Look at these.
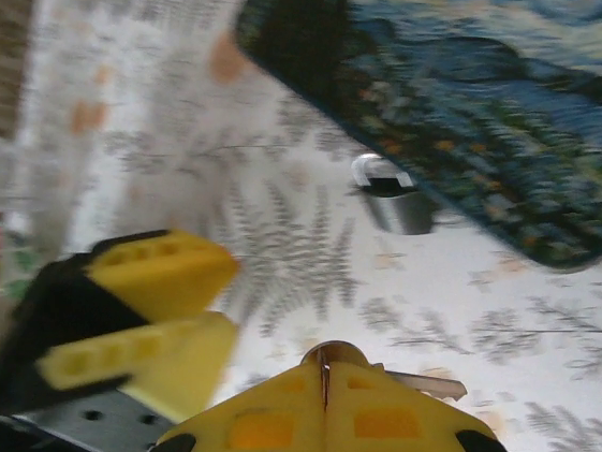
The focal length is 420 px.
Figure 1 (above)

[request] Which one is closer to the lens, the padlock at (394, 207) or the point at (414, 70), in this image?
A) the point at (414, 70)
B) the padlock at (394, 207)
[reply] A
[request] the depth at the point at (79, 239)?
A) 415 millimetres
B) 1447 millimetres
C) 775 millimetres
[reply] A
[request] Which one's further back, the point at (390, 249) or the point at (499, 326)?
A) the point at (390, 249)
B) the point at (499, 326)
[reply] A
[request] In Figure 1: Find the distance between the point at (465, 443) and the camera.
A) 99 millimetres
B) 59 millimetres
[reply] B
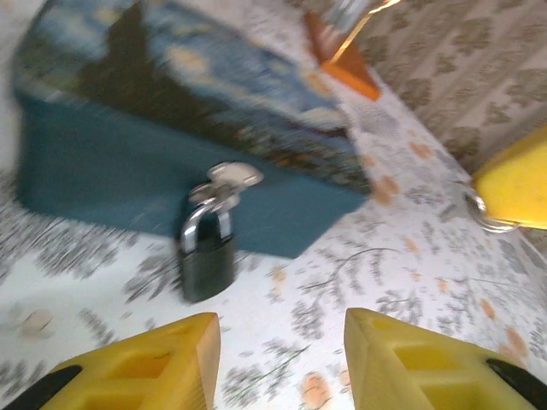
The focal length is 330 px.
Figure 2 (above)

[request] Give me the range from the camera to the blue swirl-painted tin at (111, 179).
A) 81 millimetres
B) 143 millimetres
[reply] B
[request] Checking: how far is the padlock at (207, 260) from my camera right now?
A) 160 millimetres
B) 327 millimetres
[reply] A
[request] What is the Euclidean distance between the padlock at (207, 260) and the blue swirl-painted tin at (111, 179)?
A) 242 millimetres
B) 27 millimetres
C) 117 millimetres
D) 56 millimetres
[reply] D
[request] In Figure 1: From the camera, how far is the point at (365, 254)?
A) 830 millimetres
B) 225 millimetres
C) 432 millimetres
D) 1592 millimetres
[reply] B
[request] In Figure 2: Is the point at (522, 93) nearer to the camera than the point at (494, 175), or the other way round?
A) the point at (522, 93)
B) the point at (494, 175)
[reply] B
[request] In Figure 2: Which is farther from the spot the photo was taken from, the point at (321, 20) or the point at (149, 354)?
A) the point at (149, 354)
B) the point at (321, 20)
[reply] B
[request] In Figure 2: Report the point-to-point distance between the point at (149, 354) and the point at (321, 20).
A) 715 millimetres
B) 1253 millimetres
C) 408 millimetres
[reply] A
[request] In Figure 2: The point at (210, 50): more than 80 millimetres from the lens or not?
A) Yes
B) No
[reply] A
